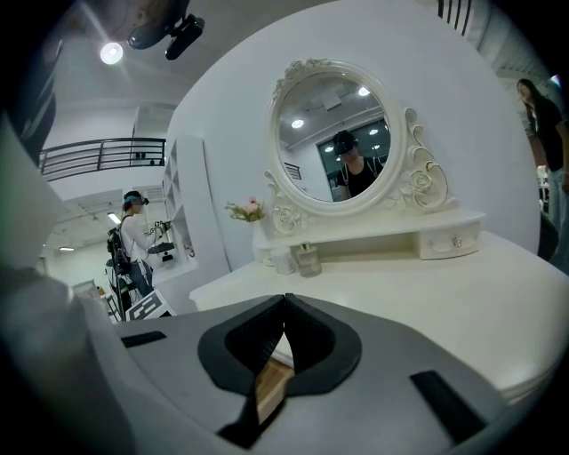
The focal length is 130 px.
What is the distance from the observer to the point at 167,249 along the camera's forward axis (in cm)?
160.3

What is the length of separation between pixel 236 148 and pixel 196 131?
0.903 meters

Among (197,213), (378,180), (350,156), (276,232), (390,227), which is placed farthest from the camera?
(197,213)

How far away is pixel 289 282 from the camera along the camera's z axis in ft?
1.184

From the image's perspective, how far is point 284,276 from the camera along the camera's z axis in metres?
0.405

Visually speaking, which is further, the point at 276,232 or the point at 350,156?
the point at 276,232

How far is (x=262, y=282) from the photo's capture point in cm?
40.6

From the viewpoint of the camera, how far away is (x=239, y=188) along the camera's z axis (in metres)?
0.782

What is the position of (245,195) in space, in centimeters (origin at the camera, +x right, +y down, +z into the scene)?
(-23.0, -19.7, 75.8)

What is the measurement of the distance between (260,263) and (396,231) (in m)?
0.533

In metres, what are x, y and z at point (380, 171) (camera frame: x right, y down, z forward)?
(0.295, -0.175, 0.346)

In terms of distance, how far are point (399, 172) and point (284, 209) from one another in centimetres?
43.6

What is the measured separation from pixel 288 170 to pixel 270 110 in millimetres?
300

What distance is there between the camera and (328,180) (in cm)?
46.5

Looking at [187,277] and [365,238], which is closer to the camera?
[365,238]

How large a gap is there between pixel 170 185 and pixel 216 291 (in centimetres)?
138.8

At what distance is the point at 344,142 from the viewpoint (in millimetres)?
402

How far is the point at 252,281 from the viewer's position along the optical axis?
17.03 inches

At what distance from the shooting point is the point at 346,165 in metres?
0.418

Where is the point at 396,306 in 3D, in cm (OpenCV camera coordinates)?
(17.7, 12.4, 16.1)

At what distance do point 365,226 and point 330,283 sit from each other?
0.218 meters

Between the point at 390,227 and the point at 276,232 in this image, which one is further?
the point at 276,232

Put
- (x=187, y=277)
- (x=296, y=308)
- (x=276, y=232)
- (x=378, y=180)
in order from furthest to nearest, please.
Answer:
(x=187, y=277)
(x=276, y=232)
(x=378, y=180)
(x=296, y=308)
